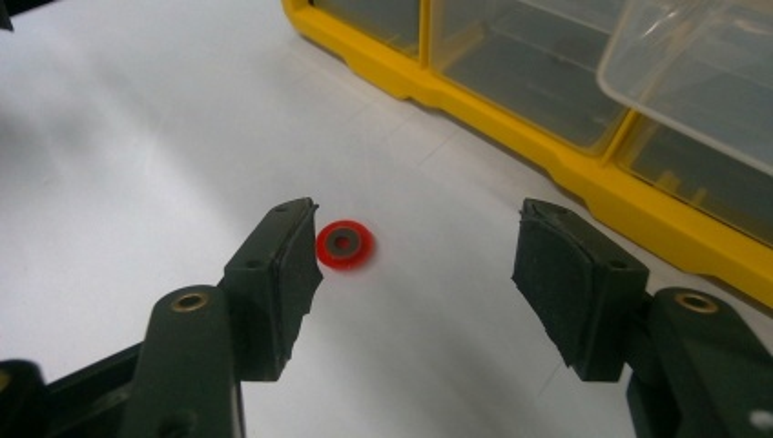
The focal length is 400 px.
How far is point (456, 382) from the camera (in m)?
0.17
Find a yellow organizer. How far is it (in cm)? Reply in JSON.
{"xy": [422, 46], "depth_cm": 23.2}
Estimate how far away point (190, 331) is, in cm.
6.4
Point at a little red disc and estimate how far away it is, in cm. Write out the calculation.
Pixel: (345, 239)
Opposite edges: (344, 221), (344, 269)
Apparent span = 269 - 221 = 48 px
True span: about 2.6 cm
Distance = focal length * true span / apparent span = 400 * 2.6 / 48 = 21.7 cm
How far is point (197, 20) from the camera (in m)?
0.34
